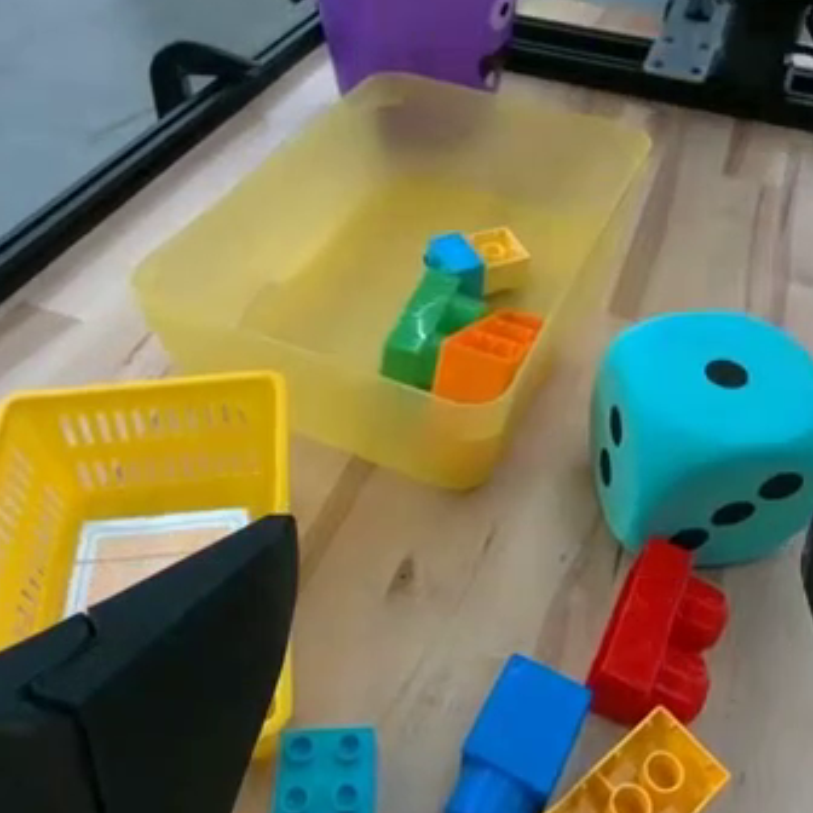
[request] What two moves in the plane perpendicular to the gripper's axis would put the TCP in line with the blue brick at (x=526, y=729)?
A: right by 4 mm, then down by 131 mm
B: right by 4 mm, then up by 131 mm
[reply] A
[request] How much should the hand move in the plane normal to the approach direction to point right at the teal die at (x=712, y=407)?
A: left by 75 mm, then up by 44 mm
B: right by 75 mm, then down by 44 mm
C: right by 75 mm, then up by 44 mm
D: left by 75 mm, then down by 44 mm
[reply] B
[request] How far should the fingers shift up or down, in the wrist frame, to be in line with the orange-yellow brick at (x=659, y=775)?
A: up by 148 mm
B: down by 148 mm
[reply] B
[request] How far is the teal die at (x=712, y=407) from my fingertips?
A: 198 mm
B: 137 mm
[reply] A
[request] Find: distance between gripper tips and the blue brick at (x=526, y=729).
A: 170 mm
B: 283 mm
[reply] A
